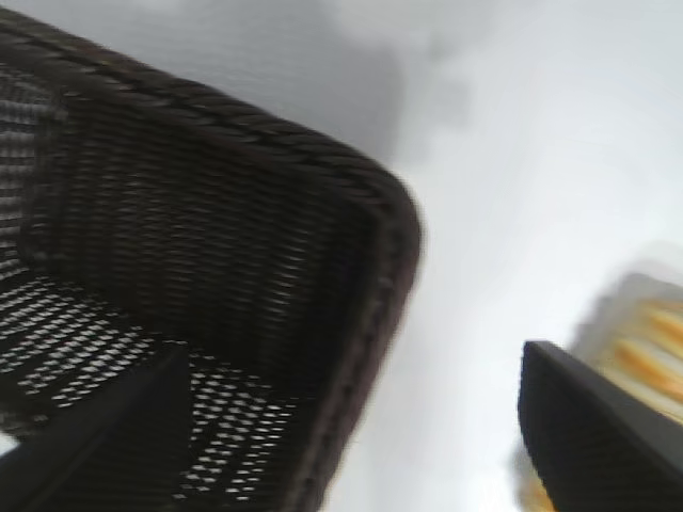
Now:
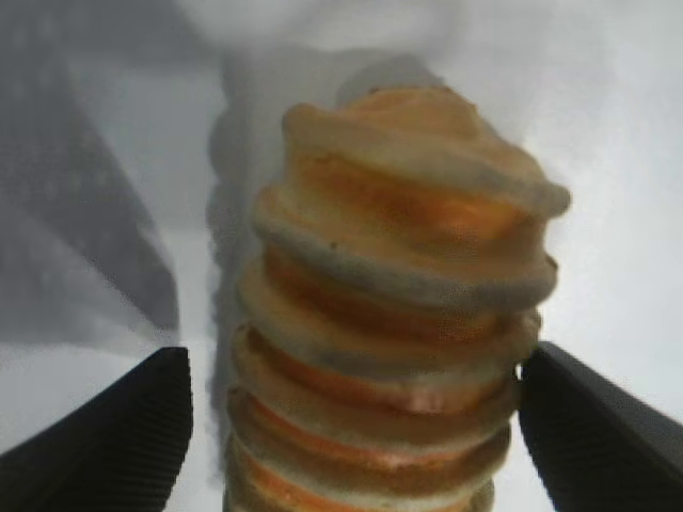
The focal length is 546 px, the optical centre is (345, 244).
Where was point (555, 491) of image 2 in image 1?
on the gripper
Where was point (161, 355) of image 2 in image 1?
on the gripper
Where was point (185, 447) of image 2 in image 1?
on the gripper
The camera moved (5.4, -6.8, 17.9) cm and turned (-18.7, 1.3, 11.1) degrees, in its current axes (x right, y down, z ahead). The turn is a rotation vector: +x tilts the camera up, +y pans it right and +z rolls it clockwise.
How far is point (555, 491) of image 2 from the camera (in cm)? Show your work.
Match in image 1: it moves with the camera, so can't triangulate
Estimated depth ~ 10.6 cm
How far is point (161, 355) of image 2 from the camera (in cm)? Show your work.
Match in image 1: it moves with the camera, so can't triangulate
Estimated depth ~ 11.1 cm
